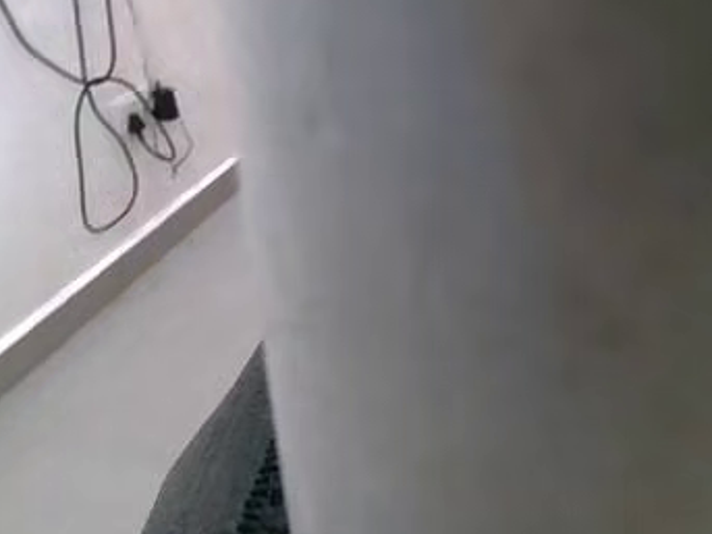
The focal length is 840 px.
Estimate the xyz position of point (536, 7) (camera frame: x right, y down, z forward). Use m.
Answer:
(0.009, -0.013, 0.042)

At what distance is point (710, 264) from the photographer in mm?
46

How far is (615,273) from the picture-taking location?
4.8cm

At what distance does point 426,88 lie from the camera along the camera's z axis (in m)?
0.046

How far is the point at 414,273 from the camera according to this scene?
5.2cm

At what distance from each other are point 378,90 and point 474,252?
0.011 metres

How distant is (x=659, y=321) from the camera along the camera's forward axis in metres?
0.049

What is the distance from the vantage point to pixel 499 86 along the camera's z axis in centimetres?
4.5

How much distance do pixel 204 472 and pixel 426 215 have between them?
35 mm

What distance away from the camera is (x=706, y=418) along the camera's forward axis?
51mm

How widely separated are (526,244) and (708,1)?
0.017 m

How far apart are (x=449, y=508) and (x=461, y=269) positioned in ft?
0.061

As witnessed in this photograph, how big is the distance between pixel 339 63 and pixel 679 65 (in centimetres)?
1.9

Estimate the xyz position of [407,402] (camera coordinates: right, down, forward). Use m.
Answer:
(0.004, 0.009, 0.057)

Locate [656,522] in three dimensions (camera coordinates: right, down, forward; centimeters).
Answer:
(2.0, 1.7, 5.5)

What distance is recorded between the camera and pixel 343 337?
0.058 m

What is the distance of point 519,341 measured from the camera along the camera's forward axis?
0.052 metres
